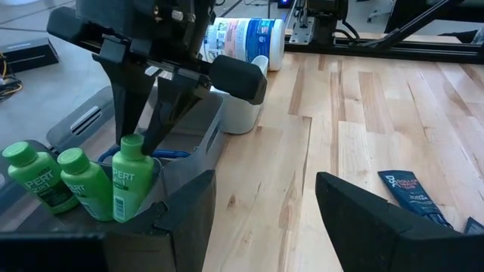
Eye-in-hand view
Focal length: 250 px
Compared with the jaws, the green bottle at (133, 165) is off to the left.
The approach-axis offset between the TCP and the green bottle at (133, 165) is 10.1cm.
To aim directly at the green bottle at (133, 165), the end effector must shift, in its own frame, down.
